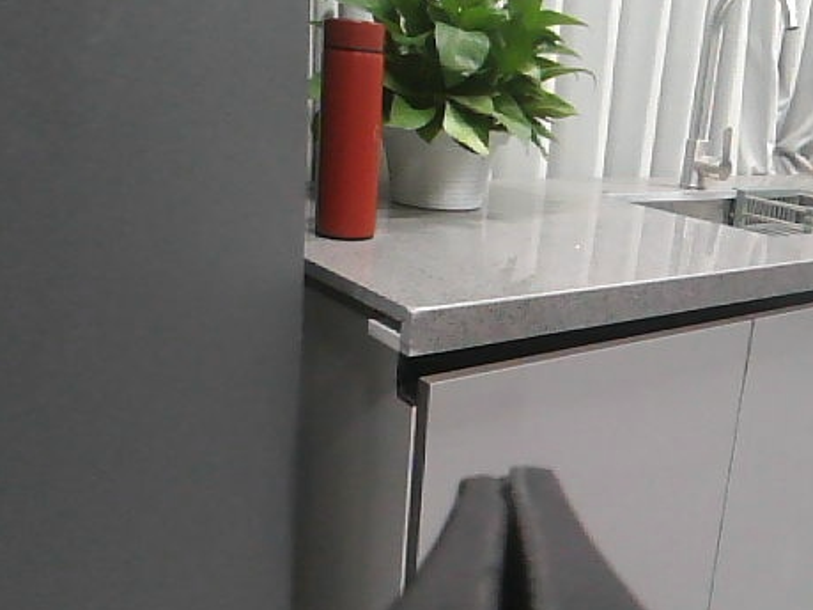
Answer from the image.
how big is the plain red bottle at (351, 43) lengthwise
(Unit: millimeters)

220 millimeters

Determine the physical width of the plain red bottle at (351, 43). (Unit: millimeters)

61 millimeters

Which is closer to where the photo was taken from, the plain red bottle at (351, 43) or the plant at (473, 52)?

the plain red bottle

